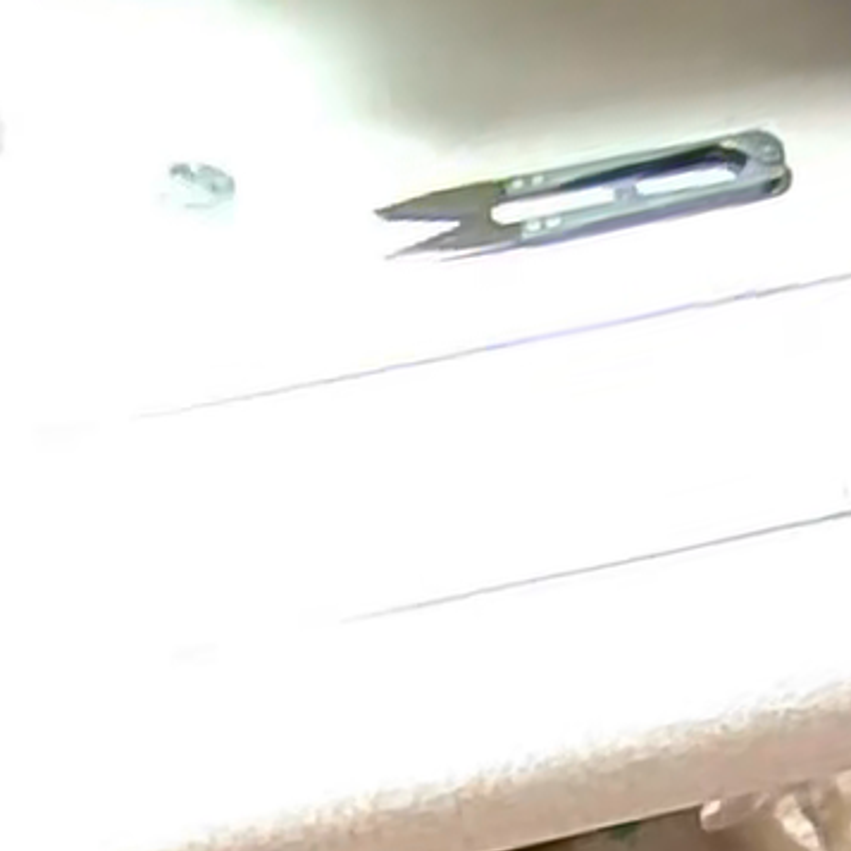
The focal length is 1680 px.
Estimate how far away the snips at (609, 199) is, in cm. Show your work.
Edges: (386, 223), (785, 147)
Physical span ≈ 9.8 cm
Span in the image = sqrt((785 - 386)^2 + (223 - 147)^2) = 406 px
Depth = focal length * physical span / span in the image = 1680 * 9.8 / 406 = 40.6 cm
